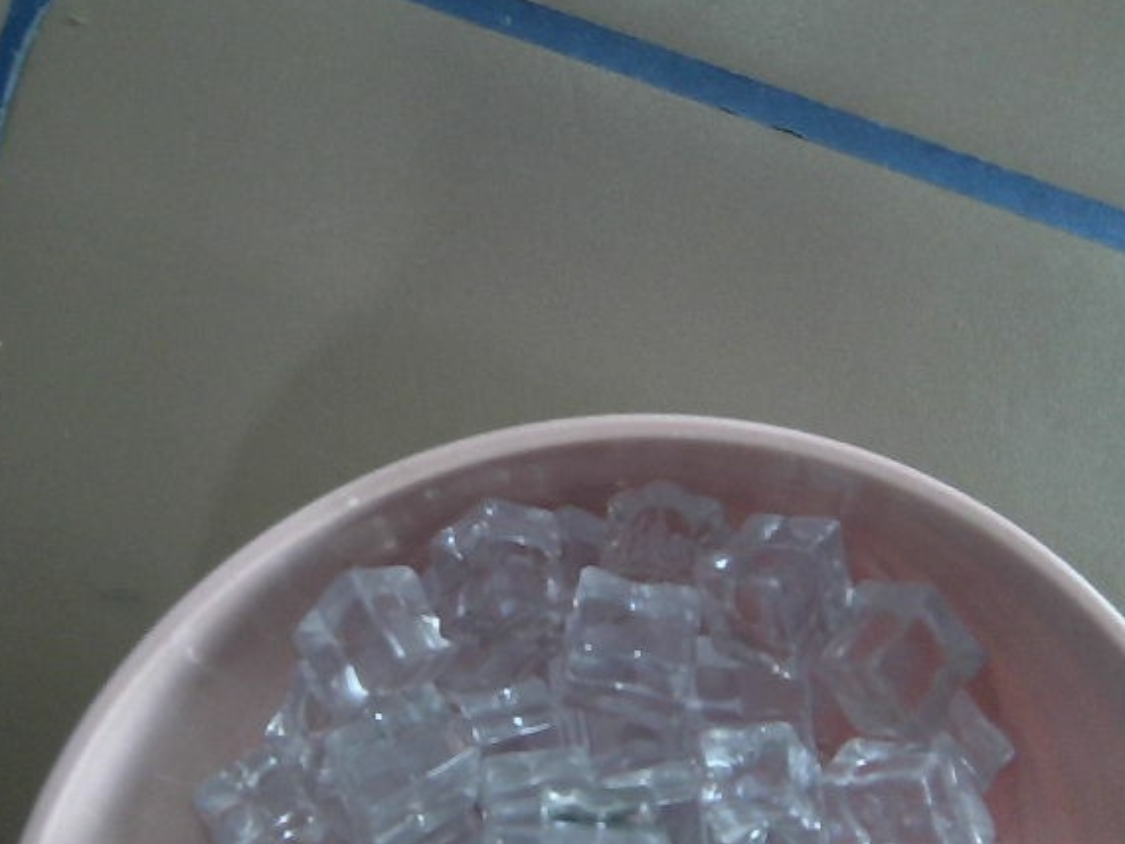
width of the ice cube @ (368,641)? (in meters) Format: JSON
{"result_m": 0.028}
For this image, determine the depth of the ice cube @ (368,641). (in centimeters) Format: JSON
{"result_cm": 18.5}
